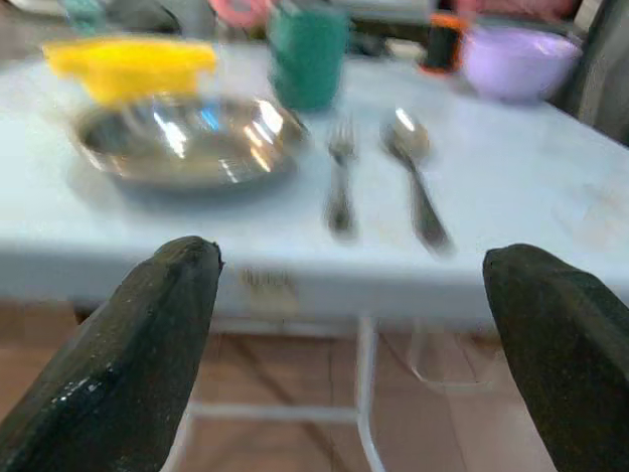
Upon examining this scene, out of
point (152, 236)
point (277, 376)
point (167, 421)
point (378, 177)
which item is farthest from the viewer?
point (277, 376)

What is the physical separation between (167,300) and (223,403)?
37.86 inches

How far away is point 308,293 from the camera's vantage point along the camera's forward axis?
214mm

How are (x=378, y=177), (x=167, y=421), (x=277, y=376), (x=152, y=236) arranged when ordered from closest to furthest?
(x=167, y=421) < (x=152, y=236) < (x=378, y=177) < (x=277, y=376)

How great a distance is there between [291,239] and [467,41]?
0.48 meters

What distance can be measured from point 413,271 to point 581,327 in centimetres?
14.4

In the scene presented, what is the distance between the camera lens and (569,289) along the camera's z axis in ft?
0.23

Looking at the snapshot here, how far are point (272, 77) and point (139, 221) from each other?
10.12 inches

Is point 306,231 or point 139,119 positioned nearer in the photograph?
point 306,231

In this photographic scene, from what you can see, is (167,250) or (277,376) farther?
(277,376)

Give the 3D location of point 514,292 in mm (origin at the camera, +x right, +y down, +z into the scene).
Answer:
(42, 12, 85)

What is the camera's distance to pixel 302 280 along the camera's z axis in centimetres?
21.0

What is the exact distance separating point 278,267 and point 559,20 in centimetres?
95.2

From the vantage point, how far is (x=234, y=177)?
0.829ft

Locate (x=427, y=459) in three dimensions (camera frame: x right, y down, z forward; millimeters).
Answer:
(234, 463, 845)

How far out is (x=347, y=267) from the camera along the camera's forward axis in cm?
20.9

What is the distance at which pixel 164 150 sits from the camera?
30.1 centimetres

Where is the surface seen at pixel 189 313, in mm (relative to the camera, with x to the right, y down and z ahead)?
(-24, 15, 80)

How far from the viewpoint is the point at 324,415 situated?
35.73 inches

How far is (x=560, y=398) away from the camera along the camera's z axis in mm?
70

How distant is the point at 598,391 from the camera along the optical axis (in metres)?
0.06

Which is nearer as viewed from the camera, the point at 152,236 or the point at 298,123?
the point at 152,236

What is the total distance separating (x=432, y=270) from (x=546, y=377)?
0.449ft
